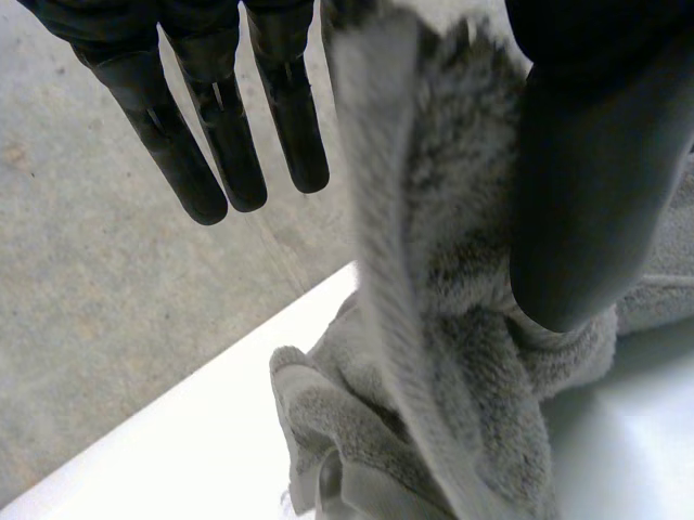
Does the camera see the spot at pixel column 78, row 491 from a shorter distance than the spot at pixel column 120, row 137?
=> yes
Find out if the spot at pixel column 284, row 210 is farther than 400 mm from the camera
=> yes
Along the viewing direction, how far away is the spot at pixel column 114, row 104? A rough figure will do. Tell me briefly.
=> 650 mm or so.
Looking at this photo, what's the depth of the spot at pixel column 73, row 441? A rough figure will do. Tell me briefly.
=> Somewhere near 621 mm.
Let me know the depth of the spot at pixel column 325, row 114. A rough figure will do. Answer in a sentence.
=> The spot at pixel column 325, row 114 sits about 797 mm away.
Please report the distance between the lens and the spot at pixel column 330, row 246. A rough figure will do. Tell me briefly.
=> Close to 800 mm.
If you stretched a string from the spot at pixel column 120, row 137 straight to the spot at pixel column 73, row 441, how long would it be? A rough figure will do. Answer in a sentence.
=> The distance is about 463 mm.
